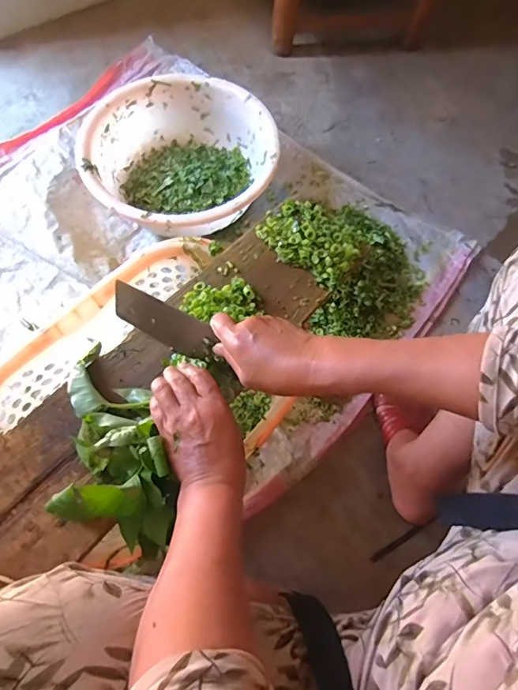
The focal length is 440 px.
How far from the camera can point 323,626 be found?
37.3 centimetres

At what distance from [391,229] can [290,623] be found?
740 millimetres

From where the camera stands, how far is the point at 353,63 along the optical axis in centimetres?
109.7

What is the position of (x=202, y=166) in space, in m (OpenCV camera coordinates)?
(-0.114, -0.359, 0.887)

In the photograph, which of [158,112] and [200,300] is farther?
[158,112]

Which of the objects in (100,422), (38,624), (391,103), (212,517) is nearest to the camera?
(38,624)

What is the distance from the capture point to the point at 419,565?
372 millimetres

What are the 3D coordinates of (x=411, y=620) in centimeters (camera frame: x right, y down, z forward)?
(11.0, 19.9, 31.8)

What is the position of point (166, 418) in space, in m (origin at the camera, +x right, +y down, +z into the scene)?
(-0.093, 0.073, 0.439)

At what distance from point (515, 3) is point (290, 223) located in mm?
1281

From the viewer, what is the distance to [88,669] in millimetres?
272

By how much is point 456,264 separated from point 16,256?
842mm

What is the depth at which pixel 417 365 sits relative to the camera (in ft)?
1.20

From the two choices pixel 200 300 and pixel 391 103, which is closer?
pixel 200 300

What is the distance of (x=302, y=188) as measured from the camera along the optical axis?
95.3 centimetres

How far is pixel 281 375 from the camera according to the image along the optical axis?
408 millimetres

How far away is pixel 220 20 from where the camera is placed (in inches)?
45.39

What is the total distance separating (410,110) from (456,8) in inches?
23.35

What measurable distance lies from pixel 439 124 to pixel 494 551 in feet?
3.26

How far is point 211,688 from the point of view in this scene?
23.1 cm

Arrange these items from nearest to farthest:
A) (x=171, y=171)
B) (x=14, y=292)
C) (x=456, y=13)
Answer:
1. (x=14, y=292)
2. (x=171, y=171)
3. (x=456, y=13)

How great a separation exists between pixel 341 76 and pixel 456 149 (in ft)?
1.09

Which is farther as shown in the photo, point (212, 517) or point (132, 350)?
point (132, 350)
